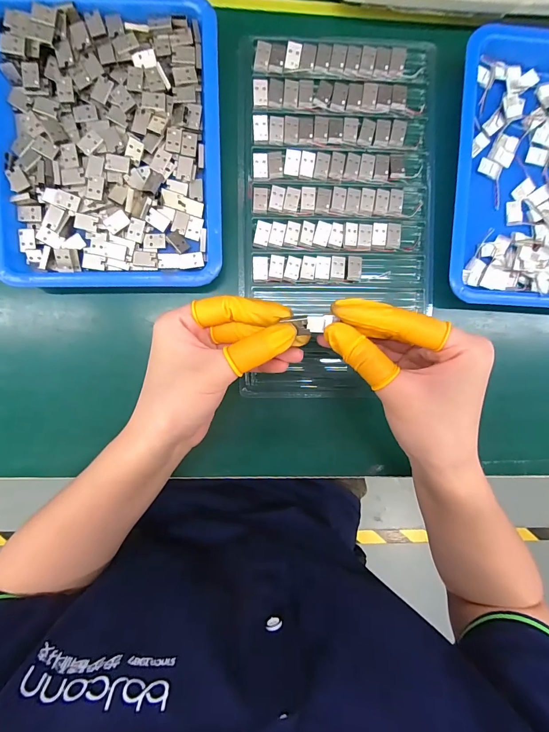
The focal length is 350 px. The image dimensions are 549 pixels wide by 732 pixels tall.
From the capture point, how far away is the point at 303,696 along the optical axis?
0.174 metres

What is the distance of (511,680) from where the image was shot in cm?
21.4

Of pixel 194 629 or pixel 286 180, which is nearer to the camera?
pixel 194 629

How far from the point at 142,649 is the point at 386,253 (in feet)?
1.078

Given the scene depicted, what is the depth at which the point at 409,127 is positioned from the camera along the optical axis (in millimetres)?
291

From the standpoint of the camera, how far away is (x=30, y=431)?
294 millimetres

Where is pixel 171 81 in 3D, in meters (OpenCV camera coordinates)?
(-0.079, -0.220, 0.269)

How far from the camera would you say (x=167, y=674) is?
0.194 meters

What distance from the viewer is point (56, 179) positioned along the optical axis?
266 mm

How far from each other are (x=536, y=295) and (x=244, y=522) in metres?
0.334

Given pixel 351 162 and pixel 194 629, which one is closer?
pixel 194 629

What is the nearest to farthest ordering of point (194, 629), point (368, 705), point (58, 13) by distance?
point (368, 705), point (194, 629), point (58, 13)

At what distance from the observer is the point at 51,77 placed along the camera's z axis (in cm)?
26.3

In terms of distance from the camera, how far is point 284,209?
0.289m

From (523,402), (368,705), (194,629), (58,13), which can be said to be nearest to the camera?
(368,705)

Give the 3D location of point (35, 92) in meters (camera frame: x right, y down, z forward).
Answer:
(-0.180, -0.206, 0.262)

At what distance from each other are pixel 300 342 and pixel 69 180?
222mm

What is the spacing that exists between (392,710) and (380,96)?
0.421 meters

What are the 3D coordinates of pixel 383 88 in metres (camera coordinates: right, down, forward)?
(0.089, -0.228, 0.285)

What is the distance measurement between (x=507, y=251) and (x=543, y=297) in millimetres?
48

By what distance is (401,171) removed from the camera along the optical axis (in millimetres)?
290

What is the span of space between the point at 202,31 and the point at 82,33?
0.294 feet
